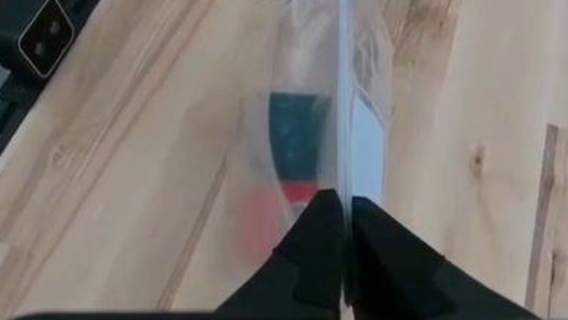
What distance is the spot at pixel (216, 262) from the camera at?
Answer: Somewhere near 0.311 metres.
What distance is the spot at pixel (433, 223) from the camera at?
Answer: Somewhere near 0.334 metres.
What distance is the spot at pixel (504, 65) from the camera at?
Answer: Somewhere near 0.384 metres.
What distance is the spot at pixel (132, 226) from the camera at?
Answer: Somewhere near 0.312 metres.
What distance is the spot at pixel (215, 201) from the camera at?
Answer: Somewhere near 0.322 metres.
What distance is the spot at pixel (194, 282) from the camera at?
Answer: Somewhere near 0.305 metres.
